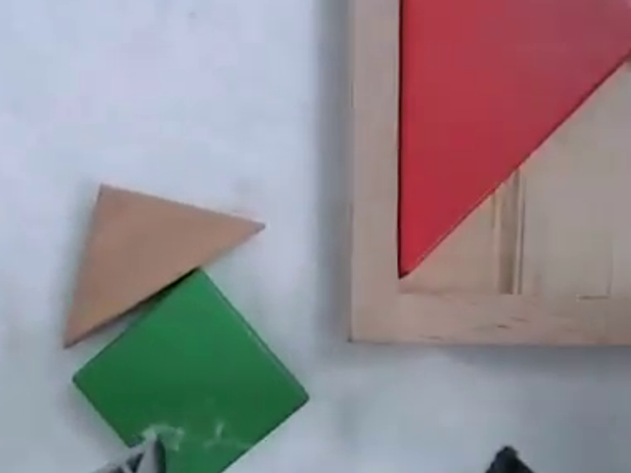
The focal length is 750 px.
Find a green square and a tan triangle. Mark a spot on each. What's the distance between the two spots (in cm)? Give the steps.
Green square: pixel (191, 376), depth ~ 14.8 cm
Tan triangle: pixel (148, 242), depth ~ 14.7 cm
Offset across the image ~ 2.8 cm
Depth offset = 14.8 - 14.7 = 0.1 cm
Total distance = sqrt(offset across the image**2 + depth offset**2) = sqrt(2.8**2 + 0.1**2) = 2.8 cm
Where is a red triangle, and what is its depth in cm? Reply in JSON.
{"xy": [519, 23], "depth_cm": 14.0}
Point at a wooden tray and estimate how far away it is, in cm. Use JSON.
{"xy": [606, 243], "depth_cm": 14.8}
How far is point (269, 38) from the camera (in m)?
0.151
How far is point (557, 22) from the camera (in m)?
0.140
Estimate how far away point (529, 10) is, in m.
0.140
